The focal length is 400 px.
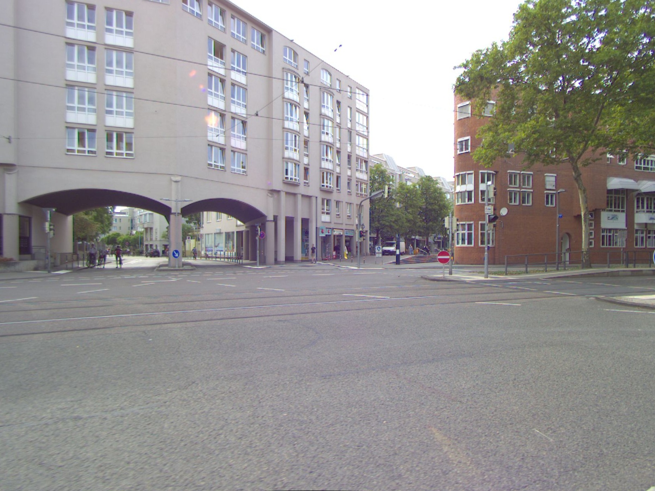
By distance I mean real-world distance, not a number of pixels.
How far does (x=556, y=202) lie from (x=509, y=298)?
38.9 meters

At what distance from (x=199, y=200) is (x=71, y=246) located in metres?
17.0

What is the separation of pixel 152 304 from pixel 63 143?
22.6 metres

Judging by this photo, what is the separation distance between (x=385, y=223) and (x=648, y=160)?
32.3m

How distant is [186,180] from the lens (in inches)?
1163

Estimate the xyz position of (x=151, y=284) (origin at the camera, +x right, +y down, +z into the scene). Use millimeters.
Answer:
(-6820, 1465, 15365)

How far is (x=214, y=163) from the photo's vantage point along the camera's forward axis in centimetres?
3357

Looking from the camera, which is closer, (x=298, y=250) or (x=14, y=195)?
(x=14, y=195)

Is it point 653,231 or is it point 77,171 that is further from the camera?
point 653,231

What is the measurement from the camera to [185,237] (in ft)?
196

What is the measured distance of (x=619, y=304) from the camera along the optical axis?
33.4 feet

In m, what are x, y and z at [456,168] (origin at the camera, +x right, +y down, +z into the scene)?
(13.13, -7.60, 41.81)

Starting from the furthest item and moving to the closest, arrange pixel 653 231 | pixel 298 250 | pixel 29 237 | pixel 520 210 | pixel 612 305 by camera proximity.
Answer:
pixel 653 231, pixel 520 210, pixel 298 250, pixel 29 237, pixel 612 305

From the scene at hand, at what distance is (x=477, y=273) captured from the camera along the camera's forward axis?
20479 millimetres

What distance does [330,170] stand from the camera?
143ft

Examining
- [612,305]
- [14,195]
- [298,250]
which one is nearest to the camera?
[612,305]

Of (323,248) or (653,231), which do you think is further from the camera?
(653,231)

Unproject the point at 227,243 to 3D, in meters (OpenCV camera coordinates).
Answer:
(-13.13, -0.23, 52.56)

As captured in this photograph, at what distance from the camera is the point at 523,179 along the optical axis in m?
43.2

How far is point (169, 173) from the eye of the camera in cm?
2860

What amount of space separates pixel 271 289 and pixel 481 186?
33.0 m

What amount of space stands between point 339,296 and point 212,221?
4844 centimetres

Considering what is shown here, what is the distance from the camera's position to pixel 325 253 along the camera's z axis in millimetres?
43680
